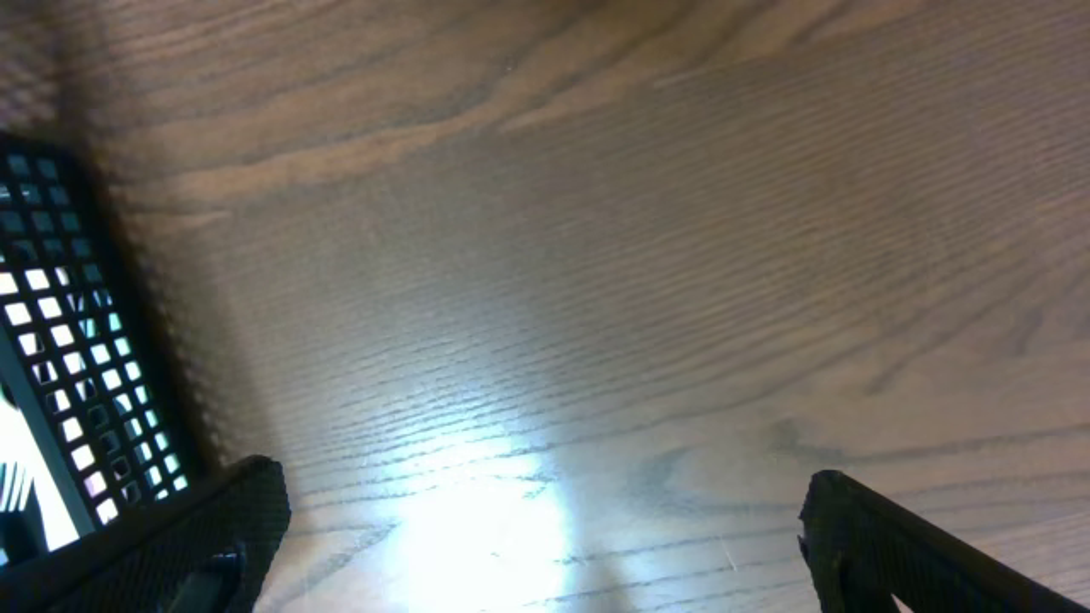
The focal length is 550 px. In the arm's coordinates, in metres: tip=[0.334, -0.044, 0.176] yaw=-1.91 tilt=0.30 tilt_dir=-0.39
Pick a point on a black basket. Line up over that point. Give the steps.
Black basket: pixel (89, 385)
Where the gripper would land: (536, 324)
Error right in the picture ≈ -0.189 m
Error up in the picture ≈ -0.019 m
Picture right, in the arm's axes = (cos(yaw), sin(yaw)) = (cos(-1.91), sin(-1.91)) = (-0.333, -0.943)
Picture up, in the arm's axes = (-sin(yaw), cos(yaw)) = (0.943, -0.333)
Move = error right × picture right + error up × picture up = -0.189 × (-0.333, -0.943) + (-0.019) × (0.943, -0.333) = (0.045, 0.185) m
Target = tip + move = (0.334, -0.044) + (0.045, 0.185) = (0.379, 0.141) m
Length of the move = √(0.045² + 0.185²) = 0.190 m
Lined up to begin with (within 0.02 m)? 0.190 ≥ 0.02, so no
